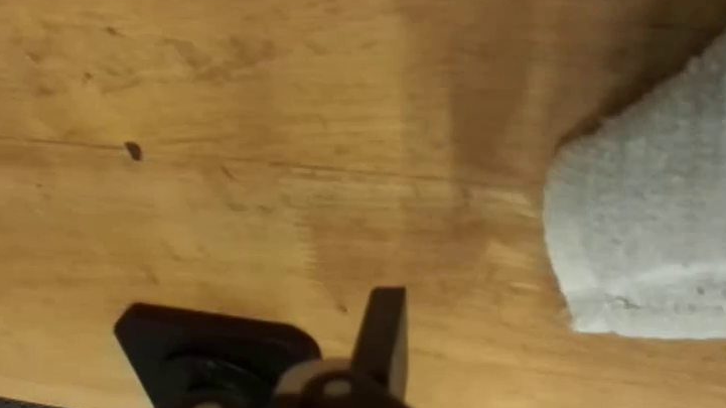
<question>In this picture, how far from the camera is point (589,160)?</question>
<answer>About 0.168 metres</answer>
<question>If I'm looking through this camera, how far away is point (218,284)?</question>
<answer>About 0.251 metres</answer>
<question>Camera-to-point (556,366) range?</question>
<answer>About 0.223 metres</answer>
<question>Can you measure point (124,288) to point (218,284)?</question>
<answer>About 0.039 metres</answer>
